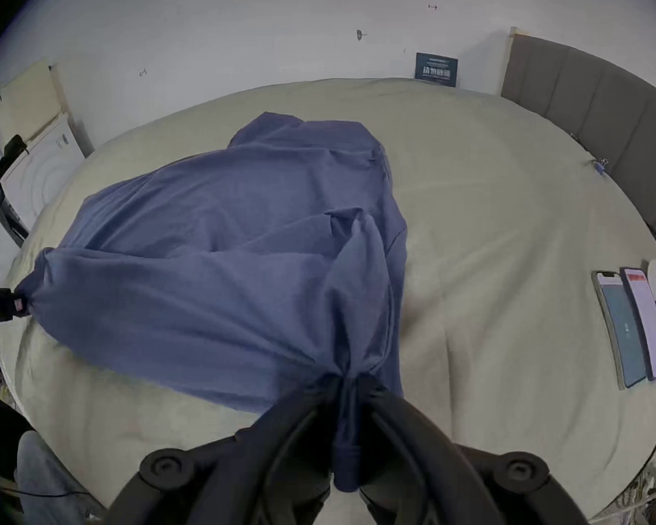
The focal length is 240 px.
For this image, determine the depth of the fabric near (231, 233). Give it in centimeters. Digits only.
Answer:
21.8
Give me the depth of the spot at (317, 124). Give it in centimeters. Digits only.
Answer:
30.2
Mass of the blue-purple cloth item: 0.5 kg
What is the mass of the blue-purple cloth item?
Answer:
The mass of the blue-purple cloth item is 0.5 kg.
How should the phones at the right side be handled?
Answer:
They should be gripped gently by their edges, without pressing on the screens.
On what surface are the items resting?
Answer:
A bed with a pale cover
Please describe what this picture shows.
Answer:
A black gripper holds part of a crumpled blue-purple garment or cloth on a pale-covered bed, with another dark gripper at the left edge and phones lying at the right.
